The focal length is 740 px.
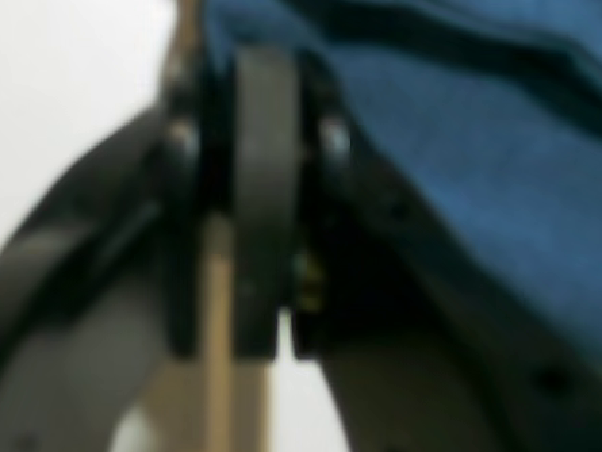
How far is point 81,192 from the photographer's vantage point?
0.279 feet

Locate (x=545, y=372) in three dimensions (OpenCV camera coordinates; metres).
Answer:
(0.021, 0.013, 0.068)

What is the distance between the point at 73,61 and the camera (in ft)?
0.373

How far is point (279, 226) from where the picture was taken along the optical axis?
0.324 ft

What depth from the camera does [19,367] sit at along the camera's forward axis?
0.064 meters

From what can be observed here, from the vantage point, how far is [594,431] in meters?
0.063

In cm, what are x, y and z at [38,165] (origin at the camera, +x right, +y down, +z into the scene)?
(-4.1, -1.0, 11.2)

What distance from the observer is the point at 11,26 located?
11.1 cm

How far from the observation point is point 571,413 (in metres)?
0.065

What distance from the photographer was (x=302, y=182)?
0.326 ft

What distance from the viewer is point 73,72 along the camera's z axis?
0.373 feet

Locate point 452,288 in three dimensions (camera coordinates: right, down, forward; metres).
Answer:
(0.015, 0.006, 0.076)
